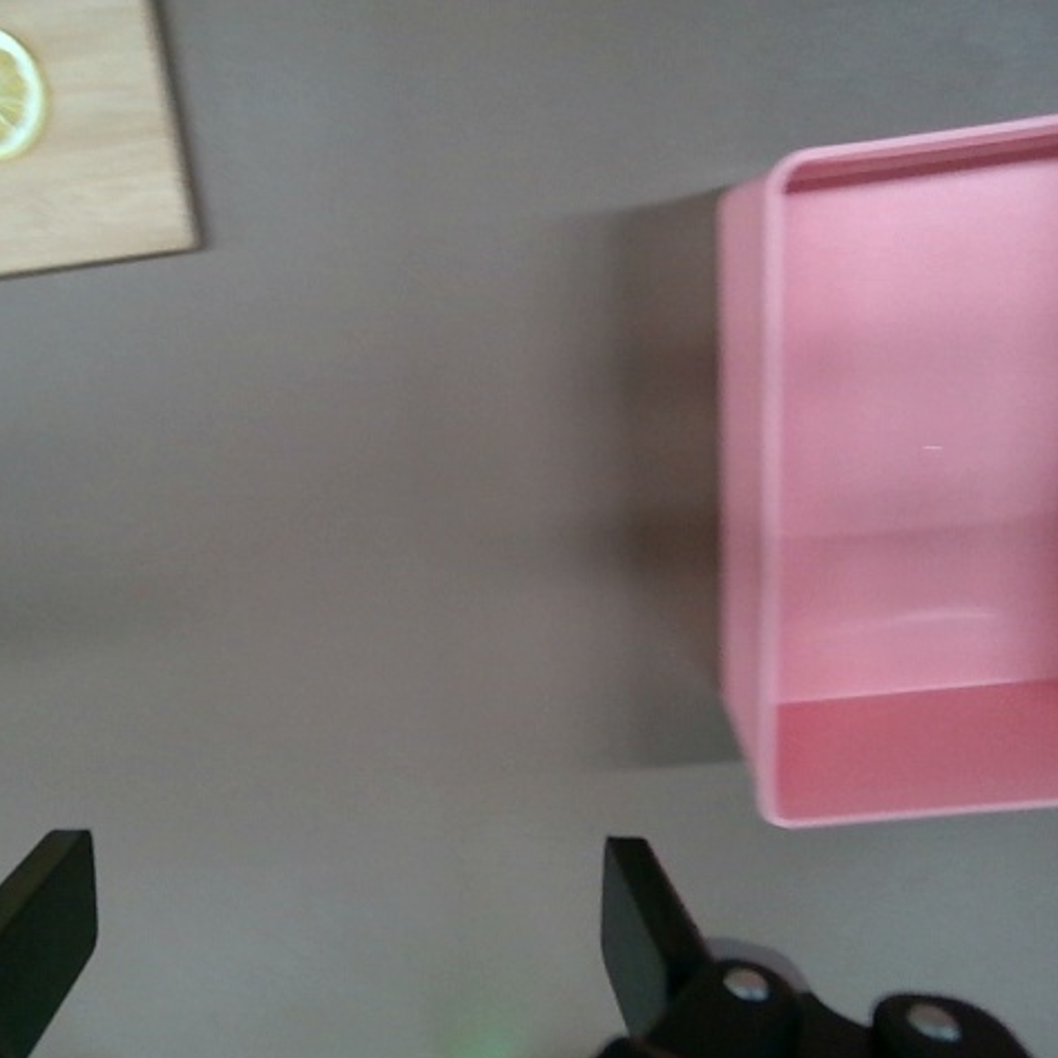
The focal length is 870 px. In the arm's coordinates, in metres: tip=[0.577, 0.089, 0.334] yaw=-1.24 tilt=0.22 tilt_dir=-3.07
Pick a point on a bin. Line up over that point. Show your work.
Bin: at (945, 447)
Spot straight below the gripper: (422, 451)
Error right in the image ~ 0.288 m
Error up in the image ~ 0.001 m
Image right, in the arm's axes = (cos(yaw), sin(yaw)) = (cos(-1.24), sin(-1.24)) = (0.325, -0.946)
Image up, in the arm's axes = (-sin(yaw), cos(yaw)) = (0.946, 0.325)
Move = error right * image right + error up * image up = 0.288 * (0.325, -0.946) + 0.001 * (0.946, 0.325) = (0.095, -0.272) m
Target = tip + move = (0.577, 0.089) + (0.095, -0.272) = (0.672, -0.183) m
Distance to move = sqrt(0.095**2 + (-0.272)**2) = 0.288 m
Already lined up (within 0.02 m)? 0.288 >= 0.02, so no
